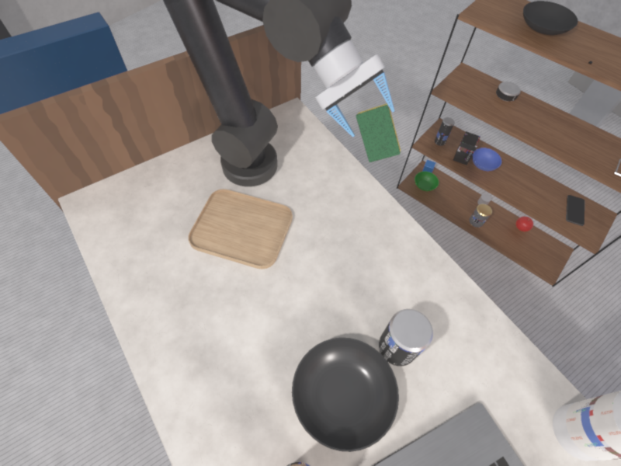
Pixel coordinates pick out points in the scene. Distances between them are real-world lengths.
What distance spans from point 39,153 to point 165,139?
0.862 feet

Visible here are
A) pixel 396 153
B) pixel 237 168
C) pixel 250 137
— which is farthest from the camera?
pixel 237 168

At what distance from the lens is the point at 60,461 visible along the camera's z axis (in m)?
1.423

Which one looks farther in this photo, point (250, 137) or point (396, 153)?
point (250, 137)

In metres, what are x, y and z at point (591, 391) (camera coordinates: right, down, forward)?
(1.153, 0.647, 1.611)

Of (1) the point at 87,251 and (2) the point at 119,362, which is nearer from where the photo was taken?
(1) the point at 87,251

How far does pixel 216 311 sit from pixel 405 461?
429 millimetres

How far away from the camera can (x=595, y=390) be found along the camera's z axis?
5.292 feet

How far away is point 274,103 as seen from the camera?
3.564ft

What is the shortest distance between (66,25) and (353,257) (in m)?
1.423

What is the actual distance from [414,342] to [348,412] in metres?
0.172

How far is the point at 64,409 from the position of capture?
1.512 m

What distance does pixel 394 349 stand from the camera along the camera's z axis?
0.671 metres

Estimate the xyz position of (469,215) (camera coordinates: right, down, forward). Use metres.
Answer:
(0.822, -0.090, 2.037)

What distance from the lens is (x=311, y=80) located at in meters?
2.586

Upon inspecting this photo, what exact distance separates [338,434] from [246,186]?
56.6 centimetres

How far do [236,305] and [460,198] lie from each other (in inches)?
64.83

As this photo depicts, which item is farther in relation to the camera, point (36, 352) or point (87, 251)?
point (36, 352)

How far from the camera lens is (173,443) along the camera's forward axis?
0.658 metres

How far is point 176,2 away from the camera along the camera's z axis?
64.3 centimetres

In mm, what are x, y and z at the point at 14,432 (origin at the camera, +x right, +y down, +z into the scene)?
(-1105, 743, 1467)

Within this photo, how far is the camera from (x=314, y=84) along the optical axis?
2.566m

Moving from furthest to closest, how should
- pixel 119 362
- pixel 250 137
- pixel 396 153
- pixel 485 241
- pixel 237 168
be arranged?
pixel 485 241 > pixel 119 362 > pixel 237 168 > pixel 250 137 > pixel 396 153
